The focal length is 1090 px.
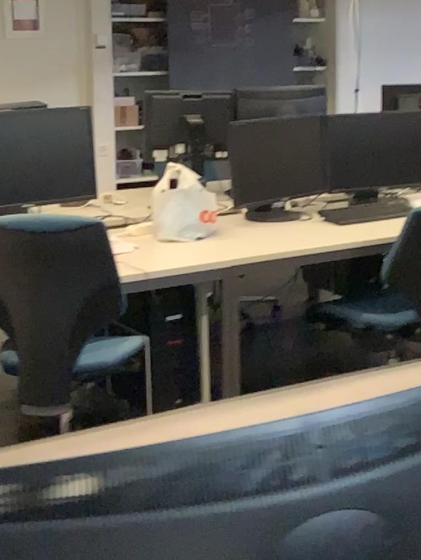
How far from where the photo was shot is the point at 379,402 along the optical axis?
956 mm

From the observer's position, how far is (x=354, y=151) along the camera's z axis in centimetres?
484

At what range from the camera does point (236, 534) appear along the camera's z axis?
91 centimetres

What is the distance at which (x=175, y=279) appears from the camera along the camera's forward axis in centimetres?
380

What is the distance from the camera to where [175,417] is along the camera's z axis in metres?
0.91

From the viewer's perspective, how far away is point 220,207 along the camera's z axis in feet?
14.5

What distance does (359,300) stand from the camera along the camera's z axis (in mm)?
4276

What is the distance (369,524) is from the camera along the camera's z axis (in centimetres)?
94

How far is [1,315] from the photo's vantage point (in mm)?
3300
